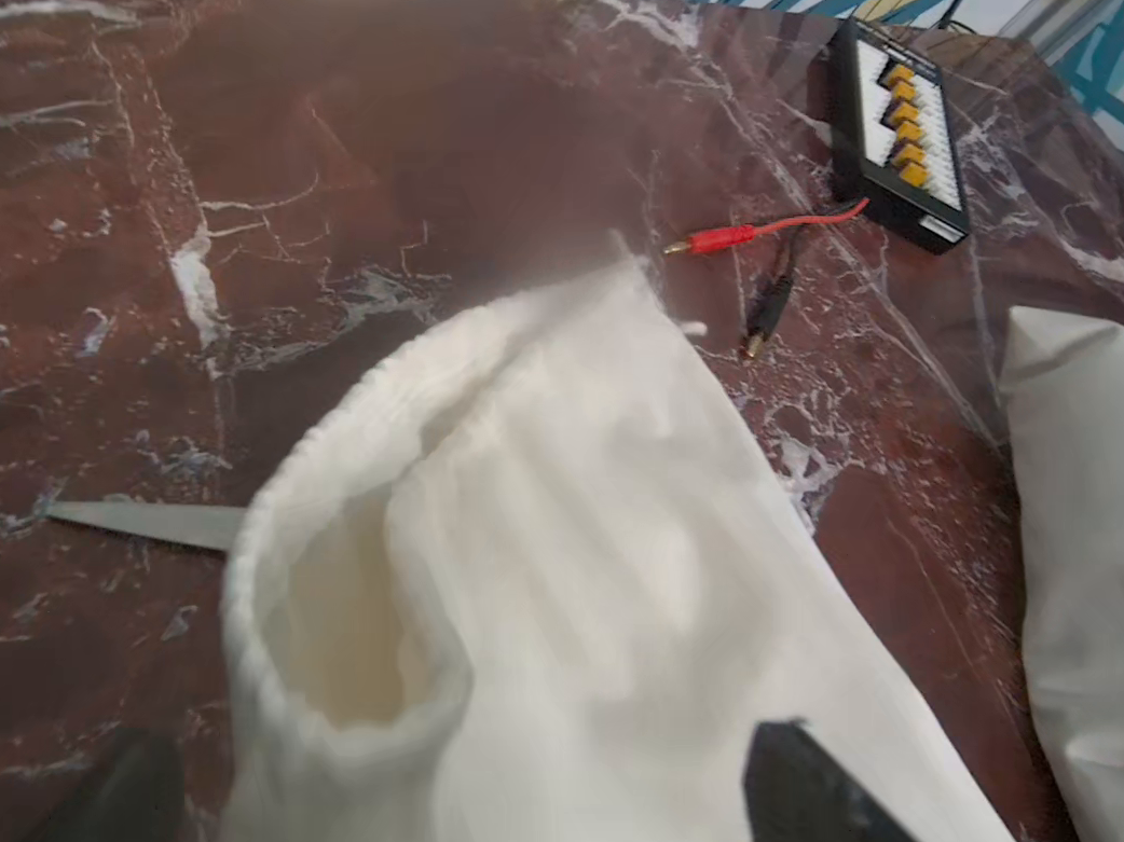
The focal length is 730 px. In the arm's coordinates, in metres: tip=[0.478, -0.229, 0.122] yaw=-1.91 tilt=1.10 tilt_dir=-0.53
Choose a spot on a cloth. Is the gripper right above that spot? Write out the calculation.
Cloth: pixel (601, 633)
Spot straight below the gripper: (312, 809)
Gap right in the image ~ 0.049 m
Gap up in the image ~ 0.029 m
Image right, in the arm's axes = (cos(yaw), sin(yaw)) = (cos(-1.91), sin(-1.91)) = (-0.333, -0.943)
Image up, in the arm's axes = (-sin(yaw), cos(yaw)) = (0.943, -0.333)
Move = gap right * image right + gap up * image up = 0.049 * (-0.333, -0.943) + 0.029 * (0.943, -0.333) = (0.011, -0.056) m
Target = tip + move = (0.478, -0.229) + (0.011, -0.056) = (0.489, -0.285) m
Length of the move = sqrt(0.011**2 + (-0.056)**2) = 0.057 m
Lined up (within 0.02 m)? 0.057 >= 0.02, so no
